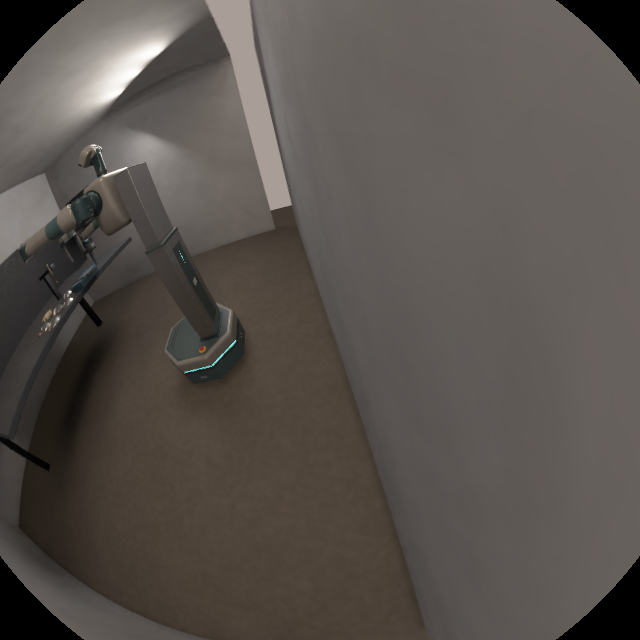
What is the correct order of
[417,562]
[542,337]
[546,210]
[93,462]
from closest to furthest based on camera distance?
[546,210] < [542,337] < [417,562] < [93,462]

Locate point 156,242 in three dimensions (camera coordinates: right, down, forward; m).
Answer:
(-0.799, -0.379, 0.940)

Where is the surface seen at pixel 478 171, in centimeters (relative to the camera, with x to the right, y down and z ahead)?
(9.0, -8.5, 9.7)

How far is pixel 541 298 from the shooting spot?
8.3cm

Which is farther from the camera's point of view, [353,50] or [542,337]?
[353,50]

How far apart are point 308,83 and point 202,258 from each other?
3102mm

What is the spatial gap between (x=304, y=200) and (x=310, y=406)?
3.624 feet

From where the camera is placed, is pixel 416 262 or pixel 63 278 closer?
pixel 416 262

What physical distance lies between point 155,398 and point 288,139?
6.326ft

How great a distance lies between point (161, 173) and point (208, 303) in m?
2.373

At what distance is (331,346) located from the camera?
5.077 feet

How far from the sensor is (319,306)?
6.041ft

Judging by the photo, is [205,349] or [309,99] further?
[205,349]

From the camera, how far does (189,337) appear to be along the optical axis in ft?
4.759

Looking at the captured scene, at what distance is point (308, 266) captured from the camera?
7.482 feet

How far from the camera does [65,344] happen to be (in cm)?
220.8

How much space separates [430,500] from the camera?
0.294 meters

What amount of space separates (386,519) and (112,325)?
345.0 cm

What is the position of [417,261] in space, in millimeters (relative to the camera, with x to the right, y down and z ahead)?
(94, -57, 214)

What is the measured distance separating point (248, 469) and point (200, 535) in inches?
19.59

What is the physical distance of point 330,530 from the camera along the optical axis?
78.2cm

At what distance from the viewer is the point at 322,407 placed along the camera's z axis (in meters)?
1.254

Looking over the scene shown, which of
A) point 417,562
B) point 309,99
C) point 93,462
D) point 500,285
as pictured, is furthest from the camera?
point 93,462
